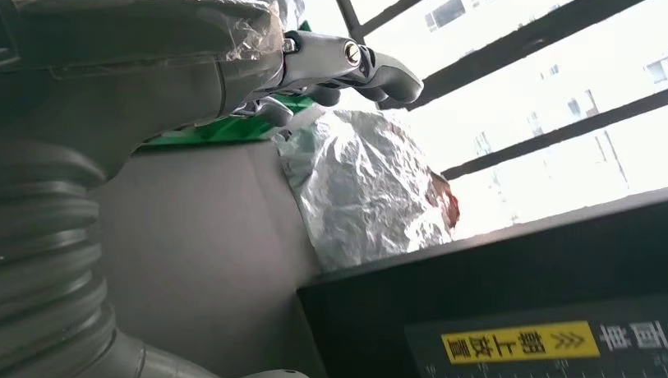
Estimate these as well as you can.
Input: Let me know the depth of pixel (583, 234). Reply in plain English.
Output: 20.0 cm.
Input: How far away does pixel (573, 315) sit from the point where this was shot? Reply in plain English.
Output: Roughly 20.8 cm.
Input: Q: distance between pixel (611, 329) and pixel (573, 315)? Reply in plain English.
Output: roughly 1.9 cm
